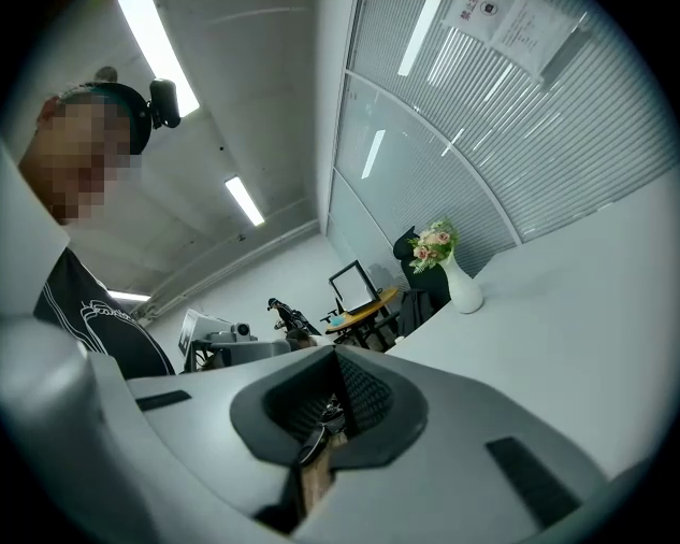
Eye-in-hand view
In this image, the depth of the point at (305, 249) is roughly 4151 mm.
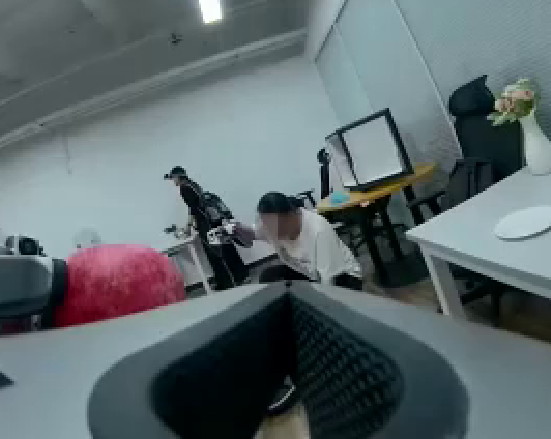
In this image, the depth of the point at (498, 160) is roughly 1303 mm.
